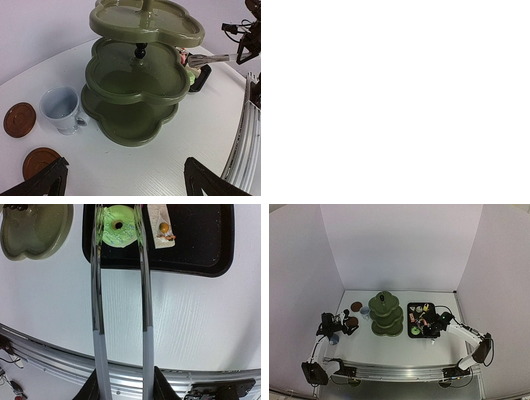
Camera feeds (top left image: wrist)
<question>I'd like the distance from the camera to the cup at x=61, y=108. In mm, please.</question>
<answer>311 mm</answer>
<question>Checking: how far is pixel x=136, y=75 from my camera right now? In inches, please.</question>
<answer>10.8 in</answer>
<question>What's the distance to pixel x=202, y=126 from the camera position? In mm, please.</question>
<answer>367 mm</answer>
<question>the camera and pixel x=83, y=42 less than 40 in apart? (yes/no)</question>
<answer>yes</answer>
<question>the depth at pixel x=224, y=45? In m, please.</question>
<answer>0.650 m</answer>
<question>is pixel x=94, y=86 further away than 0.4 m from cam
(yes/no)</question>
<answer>no</answer>
